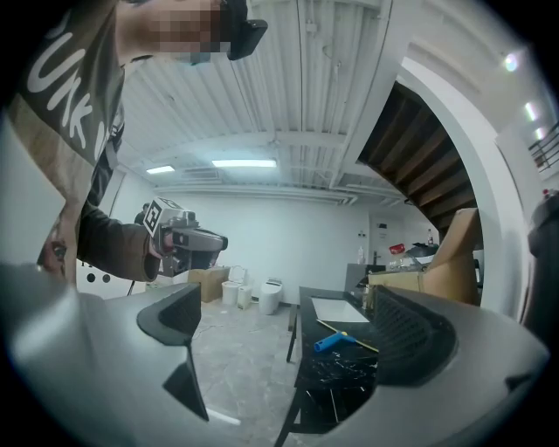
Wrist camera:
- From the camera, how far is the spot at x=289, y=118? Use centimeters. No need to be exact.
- Maybe 160 centimeters.
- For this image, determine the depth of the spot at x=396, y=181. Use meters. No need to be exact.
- About 1.63 meters from the camera.
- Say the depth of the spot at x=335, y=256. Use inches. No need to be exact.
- Roughly 111 inches from the viewpoint.
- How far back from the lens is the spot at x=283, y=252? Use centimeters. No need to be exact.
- About 295 centimeters from the camera.
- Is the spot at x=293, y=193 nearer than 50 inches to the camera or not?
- no
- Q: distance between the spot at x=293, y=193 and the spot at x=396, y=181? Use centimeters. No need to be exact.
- My estimate is 199 centimeters.
